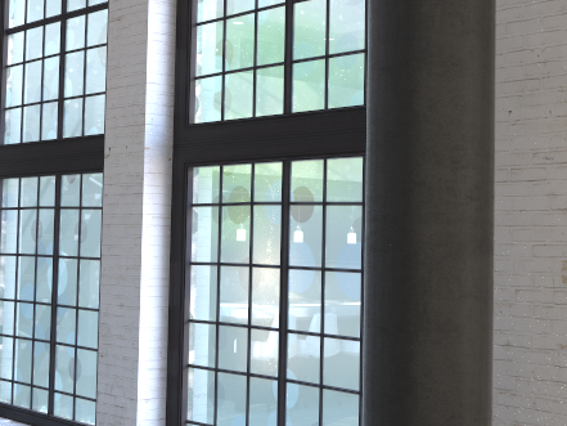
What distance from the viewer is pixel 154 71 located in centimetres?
847

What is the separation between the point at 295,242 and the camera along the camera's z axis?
299 inches

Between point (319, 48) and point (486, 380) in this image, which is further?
point (319, 48)

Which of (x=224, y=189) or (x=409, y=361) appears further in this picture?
(x=224, y=189)

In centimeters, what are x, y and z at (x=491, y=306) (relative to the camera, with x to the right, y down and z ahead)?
(84, 38, 465)

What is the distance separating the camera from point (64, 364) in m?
9.76

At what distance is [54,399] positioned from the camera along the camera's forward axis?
32.4ft

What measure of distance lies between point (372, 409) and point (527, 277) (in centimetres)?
154

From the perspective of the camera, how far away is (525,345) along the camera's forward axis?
581 cm

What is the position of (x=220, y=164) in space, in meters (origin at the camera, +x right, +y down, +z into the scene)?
(-0.45, -0.35, 8.16)

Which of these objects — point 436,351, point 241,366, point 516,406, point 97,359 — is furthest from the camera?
point 97,359

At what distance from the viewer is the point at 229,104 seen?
8.19 m

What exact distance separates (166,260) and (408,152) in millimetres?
4271

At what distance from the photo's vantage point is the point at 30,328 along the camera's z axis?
10.2 meters

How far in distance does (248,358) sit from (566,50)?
331cm

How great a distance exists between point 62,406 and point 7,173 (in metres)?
2.28

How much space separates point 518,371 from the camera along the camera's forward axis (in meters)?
5.84

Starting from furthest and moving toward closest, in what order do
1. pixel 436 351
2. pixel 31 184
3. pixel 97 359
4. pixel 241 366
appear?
pixel 31 184, pixel 97 359, pixel 241 366, pixel 436 351

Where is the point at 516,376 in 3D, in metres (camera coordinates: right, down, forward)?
(1.17, 0.82, 5.85)

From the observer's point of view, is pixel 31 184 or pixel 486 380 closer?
pixel 486 380

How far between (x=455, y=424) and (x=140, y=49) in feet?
15.8

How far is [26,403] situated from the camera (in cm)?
1024

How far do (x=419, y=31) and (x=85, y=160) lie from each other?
5.46 metres
